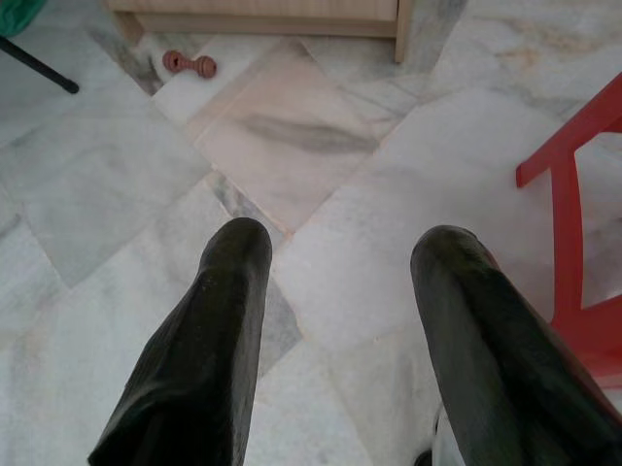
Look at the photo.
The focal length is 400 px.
The depth of the marble floor seen at (322, 193) is 66.7 centimeters.
Seen from the camera, pixel (537, 100) lies at a depth of 67.4 centimeters.
Comparing pixel (352, 216) with pixel (44, 163), the nearer to the camera is pixel (352, 216).
